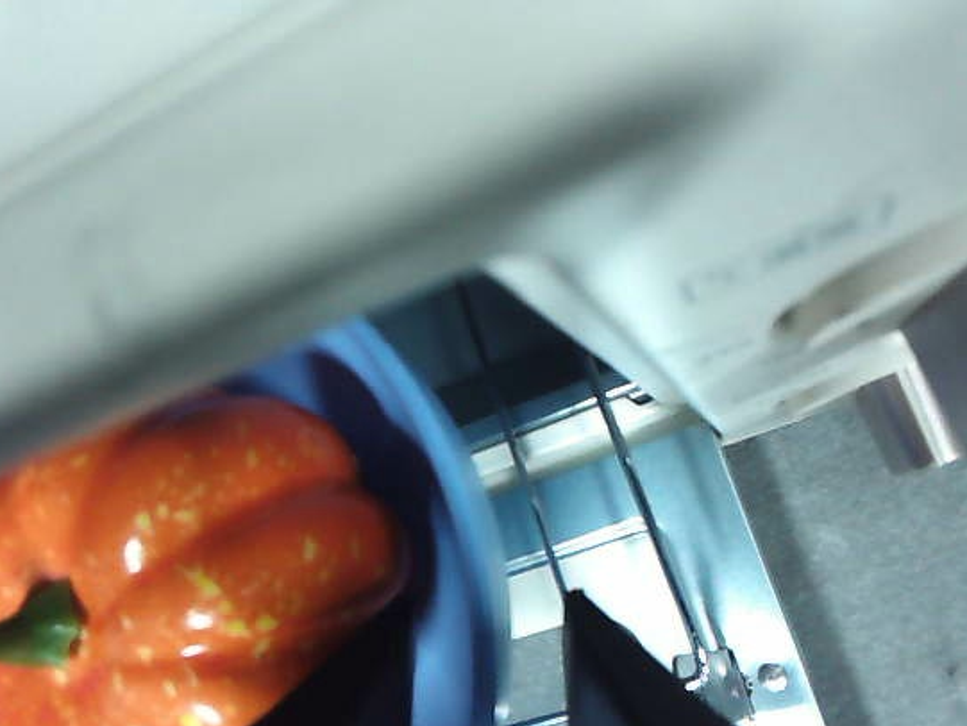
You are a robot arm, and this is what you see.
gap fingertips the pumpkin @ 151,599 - 0.05 m
